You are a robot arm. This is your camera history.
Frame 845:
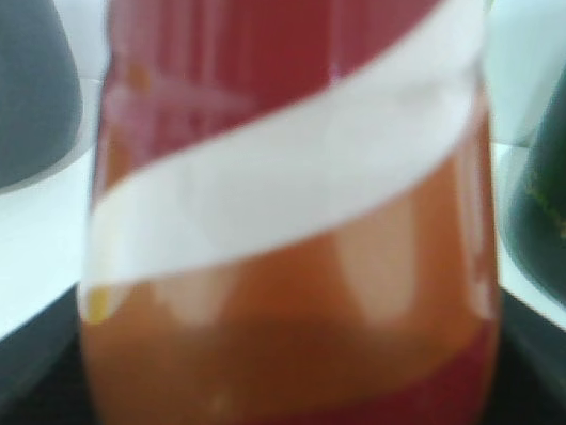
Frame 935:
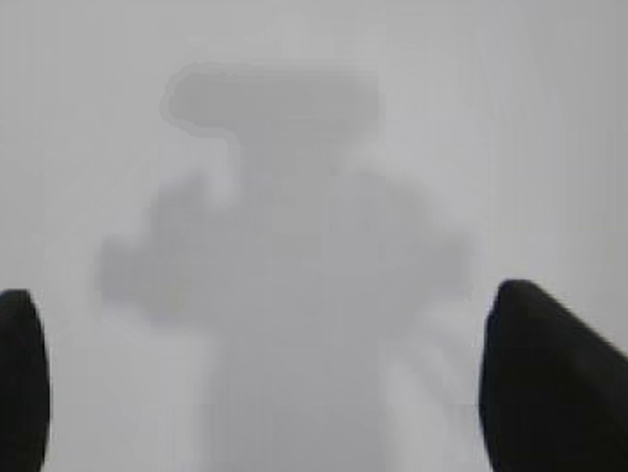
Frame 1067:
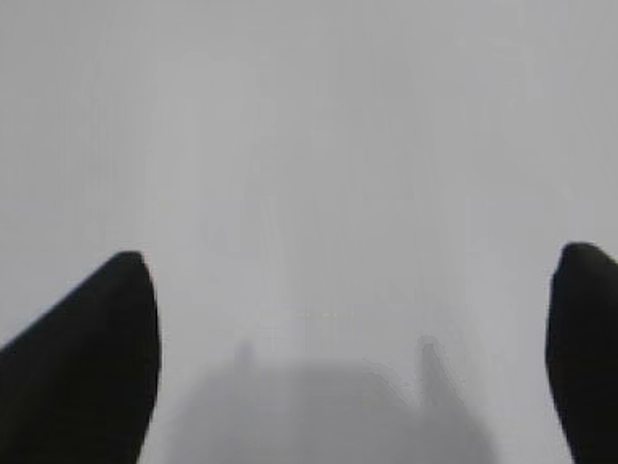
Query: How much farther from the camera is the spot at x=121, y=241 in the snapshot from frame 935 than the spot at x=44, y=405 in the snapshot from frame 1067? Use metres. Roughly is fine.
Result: 0.27
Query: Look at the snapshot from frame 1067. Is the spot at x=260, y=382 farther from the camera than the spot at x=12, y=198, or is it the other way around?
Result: spot at x=12, y=198
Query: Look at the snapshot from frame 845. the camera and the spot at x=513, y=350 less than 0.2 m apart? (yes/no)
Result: Yes.
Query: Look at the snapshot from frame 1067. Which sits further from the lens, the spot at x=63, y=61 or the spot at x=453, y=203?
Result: spot at x=63, y=61
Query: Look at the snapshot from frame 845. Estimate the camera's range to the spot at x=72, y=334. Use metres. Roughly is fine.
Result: 0.09
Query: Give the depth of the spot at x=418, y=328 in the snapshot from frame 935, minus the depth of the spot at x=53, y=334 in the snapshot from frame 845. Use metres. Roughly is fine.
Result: 0.26
